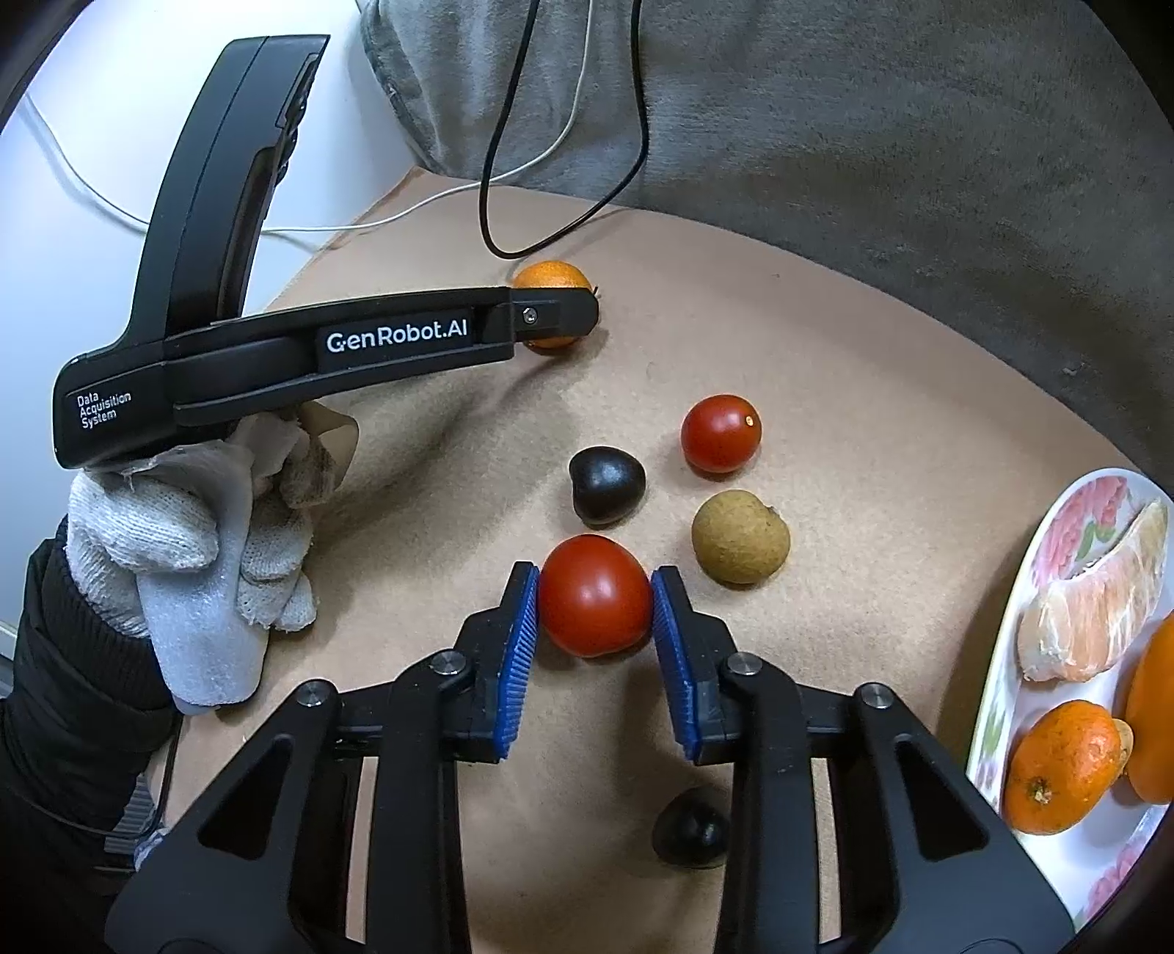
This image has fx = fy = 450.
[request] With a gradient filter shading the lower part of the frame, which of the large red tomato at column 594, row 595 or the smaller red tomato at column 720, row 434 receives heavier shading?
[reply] the large red tomato
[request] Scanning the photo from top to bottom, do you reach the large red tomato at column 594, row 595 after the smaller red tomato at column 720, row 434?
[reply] yes
